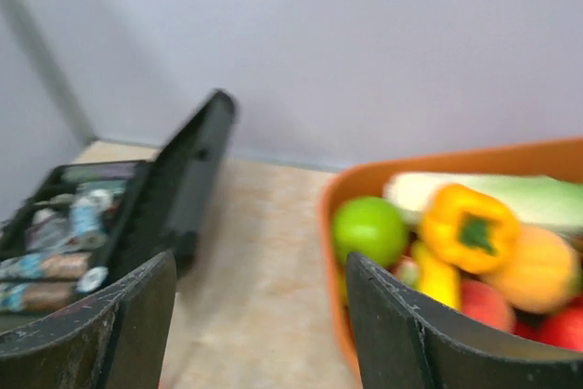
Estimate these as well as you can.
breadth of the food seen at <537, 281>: 0.06 metres
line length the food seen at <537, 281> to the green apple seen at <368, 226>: 0.15 metres
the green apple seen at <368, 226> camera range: 0.40 metres
